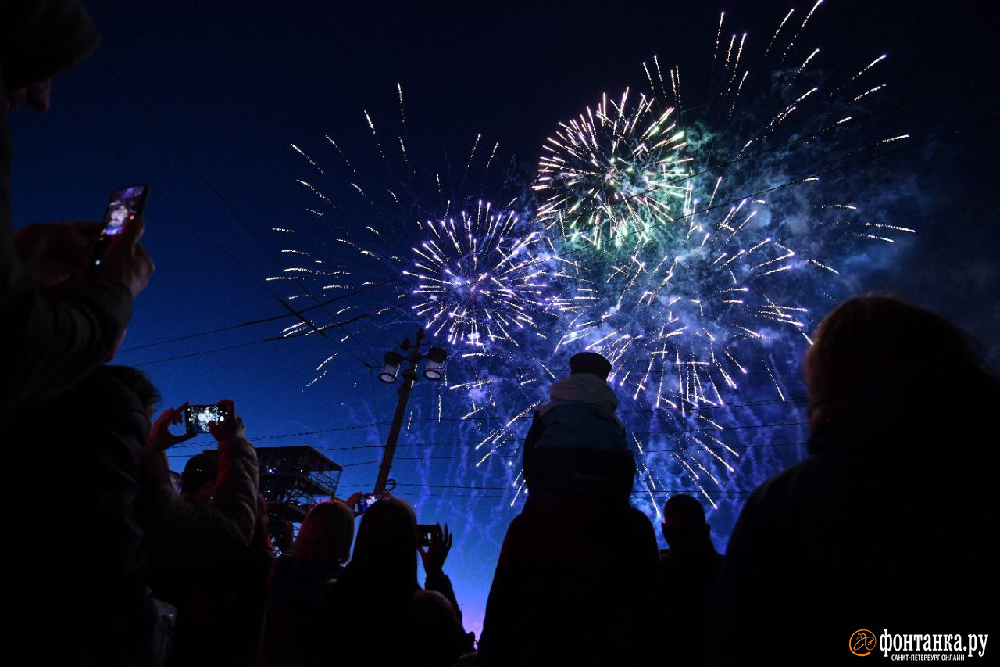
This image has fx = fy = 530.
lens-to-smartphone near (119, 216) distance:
820 mm
